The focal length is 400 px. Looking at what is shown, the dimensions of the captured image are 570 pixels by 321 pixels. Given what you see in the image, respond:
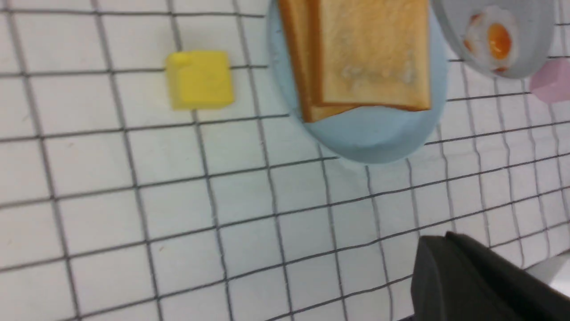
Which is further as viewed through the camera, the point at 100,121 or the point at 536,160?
the point at 536,160

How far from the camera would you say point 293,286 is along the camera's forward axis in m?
0.315

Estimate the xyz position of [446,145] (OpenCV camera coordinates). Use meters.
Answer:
(0.160, -0.020, 0.405)

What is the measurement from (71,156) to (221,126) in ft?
0.322

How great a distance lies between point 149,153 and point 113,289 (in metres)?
0.089

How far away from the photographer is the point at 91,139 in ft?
0.828

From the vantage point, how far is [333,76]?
0.284 meters

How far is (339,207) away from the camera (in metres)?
0.340

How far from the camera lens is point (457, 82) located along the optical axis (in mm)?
418

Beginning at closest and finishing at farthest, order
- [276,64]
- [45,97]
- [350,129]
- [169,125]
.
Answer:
1. [45,97]
2. [169,125]
3. [276,64]
4. [350,129]

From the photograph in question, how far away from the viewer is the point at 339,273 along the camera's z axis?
33.7 cm

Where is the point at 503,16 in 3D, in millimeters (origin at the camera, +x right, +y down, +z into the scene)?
(244, -168, 456)

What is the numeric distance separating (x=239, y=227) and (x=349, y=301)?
120 millimetres

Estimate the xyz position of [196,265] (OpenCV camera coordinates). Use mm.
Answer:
(-63, 69, 281)

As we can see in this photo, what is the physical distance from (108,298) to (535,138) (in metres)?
0.477

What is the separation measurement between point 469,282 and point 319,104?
0.697 feet

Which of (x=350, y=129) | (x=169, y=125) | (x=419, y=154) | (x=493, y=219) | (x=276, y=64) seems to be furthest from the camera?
(x=493, y=219)

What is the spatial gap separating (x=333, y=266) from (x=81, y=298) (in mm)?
186

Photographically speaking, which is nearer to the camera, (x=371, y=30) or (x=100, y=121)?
(x=100, y=121)

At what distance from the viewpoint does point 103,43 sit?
0.258m

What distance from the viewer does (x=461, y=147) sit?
415mm

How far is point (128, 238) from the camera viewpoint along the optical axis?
26.0cm

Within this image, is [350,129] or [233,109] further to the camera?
[350,129]
